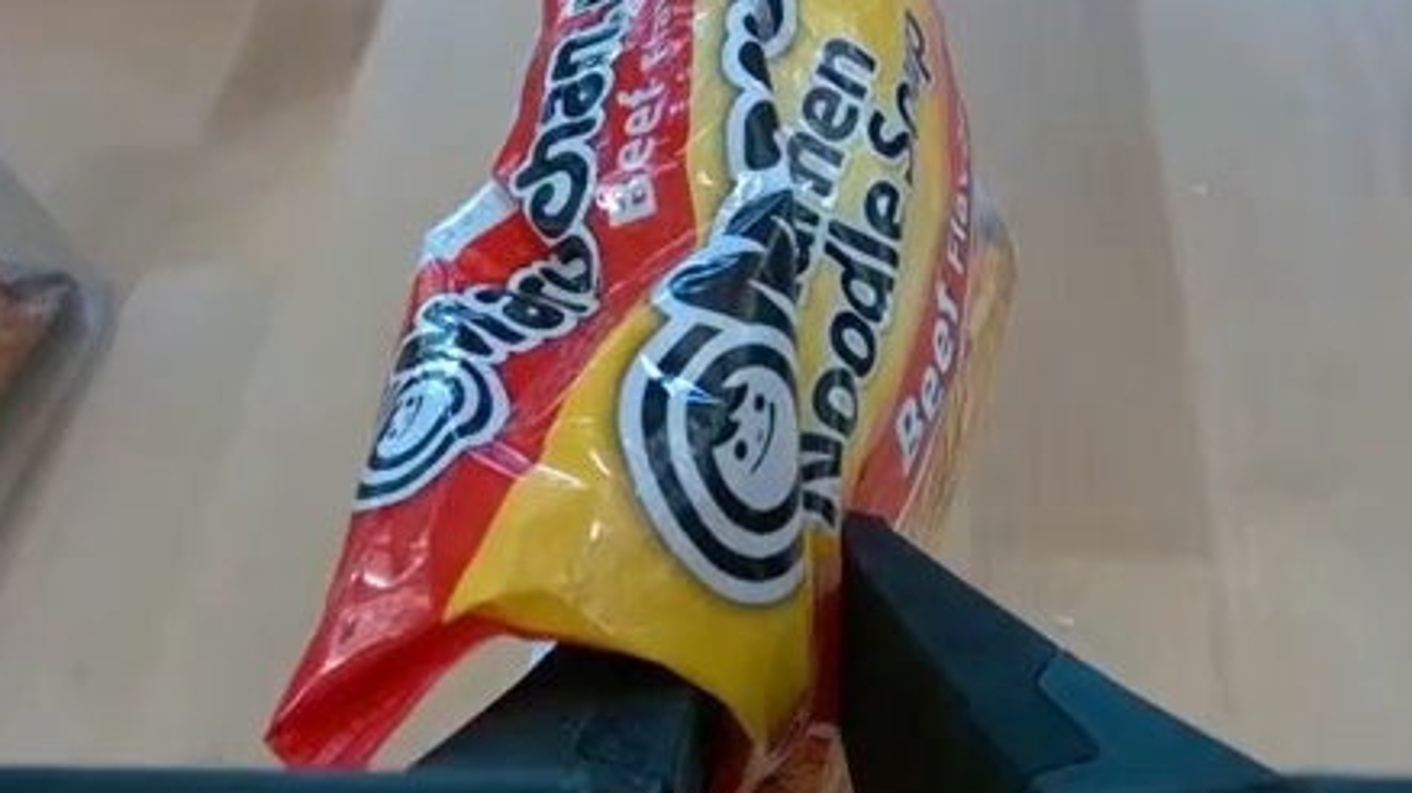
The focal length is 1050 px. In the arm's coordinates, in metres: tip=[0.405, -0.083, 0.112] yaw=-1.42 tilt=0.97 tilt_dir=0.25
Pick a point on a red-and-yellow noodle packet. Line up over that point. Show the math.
Red-and-yellow noodle packet: at (714, 285)
Spot straight below the gripper: (766, 555)
Error right in the picture ~ -0.002 m
Error up in the picture ~ 0.008 m
Picture right, in the arm's axes = (cos(yaw), sin(yaw)) = (cos(-1.42), sin(-1.42)) = (0.150, -0.989)
Picture up, in the arm's axes = (-sin(yaw), cos(yaw)) = (0.989, 0.150)
Move = error right * picture right + error up * picture up = -0.002 * (0.150, -0.989) + 0.008 * (0.989, 0.150) = (0.008, 0.003) m
New position = tip + move = (0.405, -0.083) + (0.008, 0.003) = (0.413, -0.080) m
Length of the move = sqrt(0.008**2 + 0.003**2) = 0.009 m
Lined up before the move (within 0.02 m)? 0.009 < 0.02, so yes
